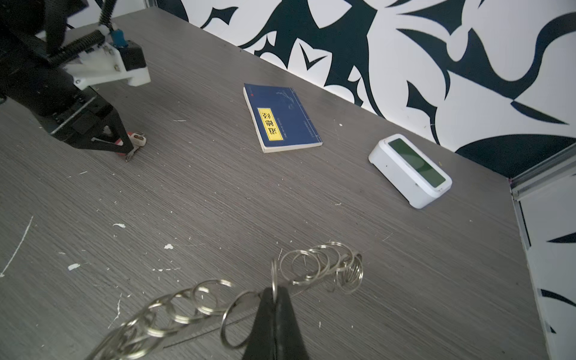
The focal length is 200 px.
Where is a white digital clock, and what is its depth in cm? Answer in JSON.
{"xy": [417, 176], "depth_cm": 35.4}
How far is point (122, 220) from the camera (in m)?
0.284
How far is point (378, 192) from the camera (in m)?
0.385
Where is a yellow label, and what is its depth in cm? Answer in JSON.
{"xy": [273, 131], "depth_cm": 40.8}
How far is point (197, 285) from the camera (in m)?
0.249
